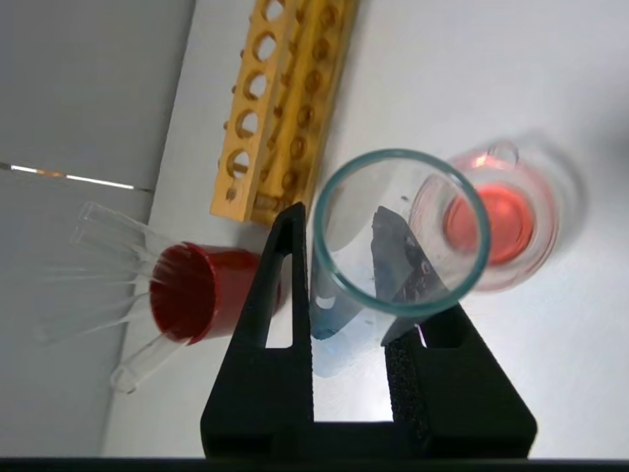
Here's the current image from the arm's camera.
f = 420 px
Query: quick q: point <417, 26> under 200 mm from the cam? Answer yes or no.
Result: No
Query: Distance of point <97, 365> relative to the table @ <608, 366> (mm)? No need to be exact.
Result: 506
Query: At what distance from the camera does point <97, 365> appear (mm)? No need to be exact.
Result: 498
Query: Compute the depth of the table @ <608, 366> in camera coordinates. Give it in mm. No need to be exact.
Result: 263
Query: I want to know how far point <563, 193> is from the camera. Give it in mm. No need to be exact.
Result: 281
